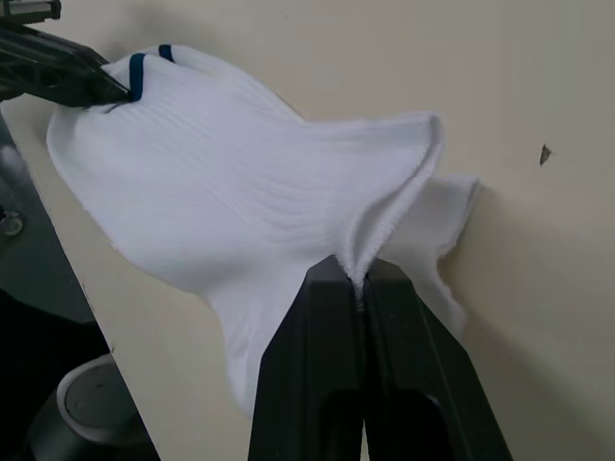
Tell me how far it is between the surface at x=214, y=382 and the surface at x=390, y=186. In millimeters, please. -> 91 mm.
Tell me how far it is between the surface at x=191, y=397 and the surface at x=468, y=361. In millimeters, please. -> 110 mm.
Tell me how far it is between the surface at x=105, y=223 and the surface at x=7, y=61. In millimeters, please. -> 100 mm.
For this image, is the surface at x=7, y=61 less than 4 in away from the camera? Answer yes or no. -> No.
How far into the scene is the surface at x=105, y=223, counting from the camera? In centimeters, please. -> 18.4 cm.
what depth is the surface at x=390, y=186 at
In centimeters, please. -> 10.4 cm.
